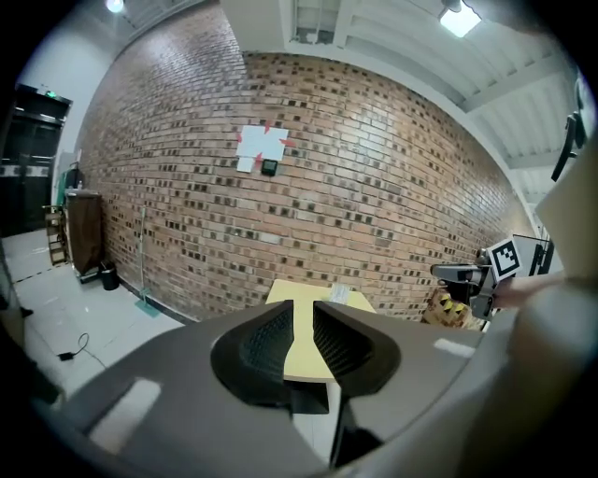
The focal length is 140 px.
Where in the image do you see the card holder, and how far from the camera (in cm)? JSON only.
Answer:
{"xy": [338, 294], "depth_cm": 67.8}

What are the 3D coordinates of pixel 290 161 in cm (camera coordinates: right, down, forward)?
(-6.5, -44.9, 77.8)

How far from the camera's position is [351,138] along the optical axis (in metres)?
0.751

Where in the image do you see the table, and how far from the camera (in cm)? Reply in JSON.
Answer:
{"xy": [304, 350], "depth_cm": 39.9}

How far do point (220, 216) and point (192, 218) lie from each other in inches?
9.11

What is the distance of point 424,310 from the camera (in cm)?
97.8

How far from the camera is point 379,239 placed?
33.93 inches

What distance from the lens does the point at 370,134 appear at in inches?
29.30

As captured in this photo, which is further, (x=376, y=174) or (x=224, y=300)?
(x=224, y=300)

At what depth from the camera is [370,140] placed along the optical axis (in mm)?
751

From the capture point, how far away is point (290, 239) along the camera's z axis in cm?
85.8

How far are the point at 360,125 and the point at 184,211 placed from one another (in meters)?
1.323

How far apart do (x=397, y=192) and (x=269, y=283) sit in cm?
105.3

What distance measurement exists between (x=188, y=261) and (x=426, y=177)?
187.5 cm

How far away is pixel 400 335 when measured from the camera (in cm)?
4.8

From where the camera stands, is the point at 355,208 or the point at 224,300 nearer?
the point at 355,208

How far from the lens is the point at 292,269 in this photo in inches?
35.05

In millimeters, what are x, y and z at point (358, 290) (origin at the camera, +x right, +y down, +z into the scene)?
(406, 388, 921)
